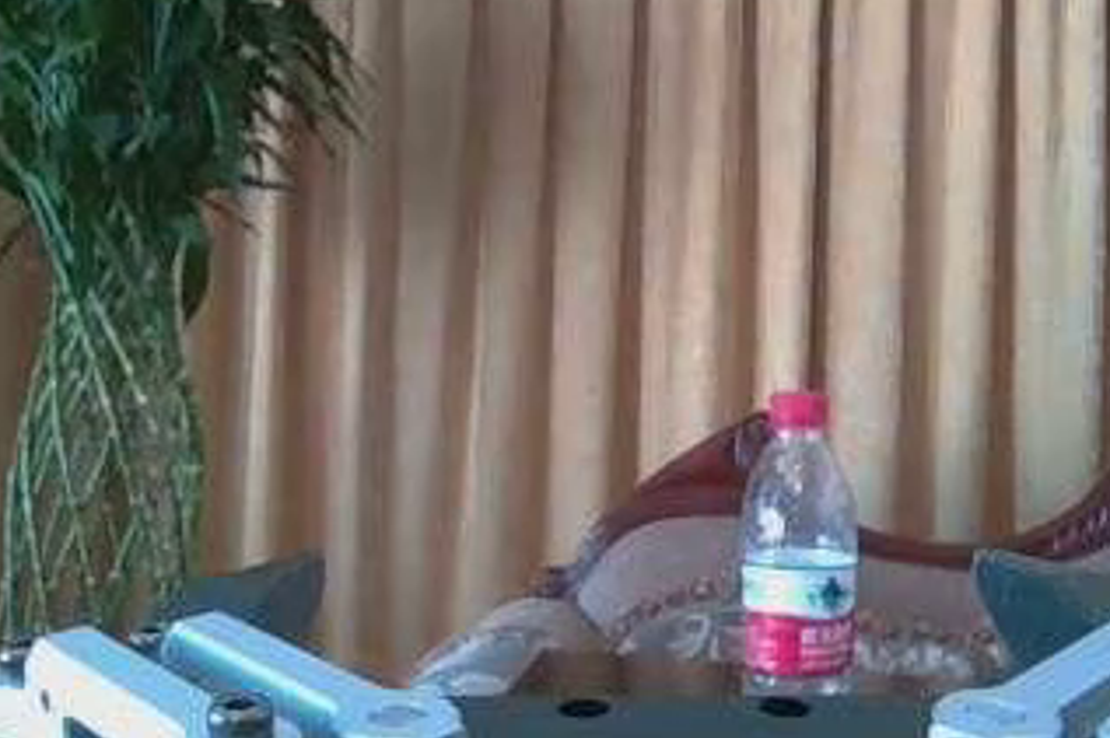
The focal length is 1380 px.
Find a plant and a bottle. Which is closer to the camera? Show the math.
Plant: pixel (124, 40), depth ≈ 207.2 cm
Bottle: pixel (800, 519), depth ≈ 73.5 cm
Depths: 73.5 < 207.2
Answer: bottle
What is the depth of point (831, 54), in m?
2.67
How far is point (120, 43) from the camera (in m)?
2.07
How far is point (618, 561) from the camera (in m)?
2.11
